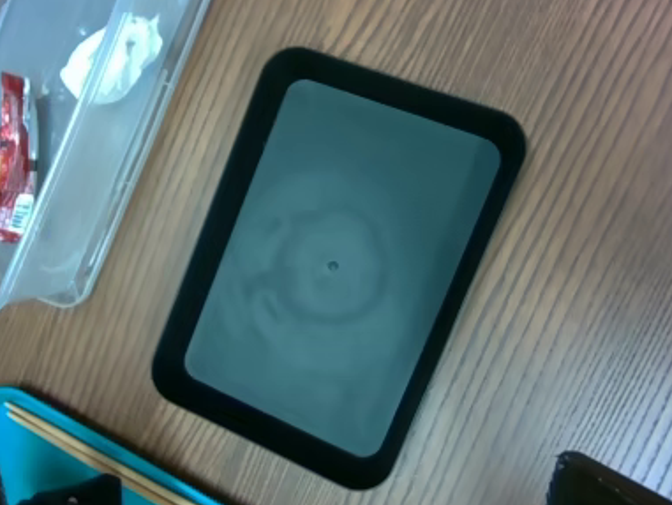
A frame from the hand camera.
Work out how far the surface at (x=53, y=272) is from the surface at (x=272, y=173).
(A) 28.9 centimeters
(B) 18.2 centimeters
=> B
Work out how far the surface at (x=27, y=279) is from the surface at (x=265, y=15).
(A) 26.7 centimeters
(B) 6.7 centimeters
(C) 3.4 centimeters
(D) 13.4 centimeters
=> A
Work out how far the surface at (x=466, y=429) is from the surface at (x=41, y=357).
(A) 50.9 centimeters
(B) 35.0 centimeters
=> B
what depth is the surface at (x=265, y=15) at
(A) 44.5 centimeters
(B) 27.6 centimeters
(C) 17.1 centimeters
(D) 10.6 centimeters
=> A
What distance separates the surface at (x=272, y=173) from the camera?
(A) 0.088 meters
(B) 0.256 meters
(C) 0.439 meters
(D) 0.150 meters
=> C
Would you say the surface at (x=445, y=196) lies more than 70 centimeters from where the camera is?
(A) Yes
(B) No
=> B
